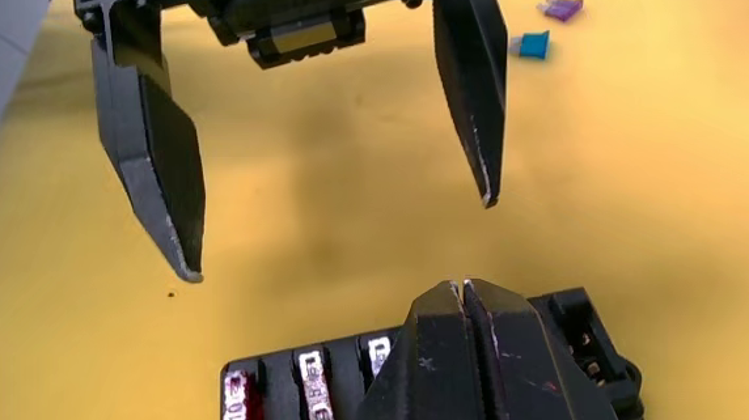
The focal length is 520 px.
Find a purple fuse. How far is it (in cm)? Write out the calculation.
Pixel: (563, 9)
Endpoints: (540, 9), (579, 9)
Apparent size = 579 - 540 = 39 px
Actual size ≈ 1.9 cm
Depth = focal length × actual size / apparent size = 520 × 1.9 / 39 = 25.3 cm
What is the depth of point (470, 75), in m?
0.122
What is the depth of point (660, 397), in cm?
13.0
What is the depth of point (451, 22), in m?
0.125
